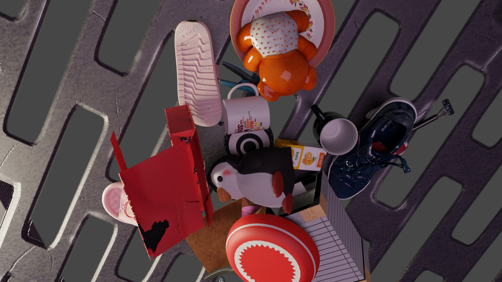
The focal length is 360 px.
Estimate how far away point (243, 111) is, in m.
0.739
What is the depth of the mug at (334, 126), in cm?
82.0
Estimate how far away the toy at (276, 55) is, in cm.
75.7
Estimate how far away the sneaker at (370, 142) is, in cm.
79.7
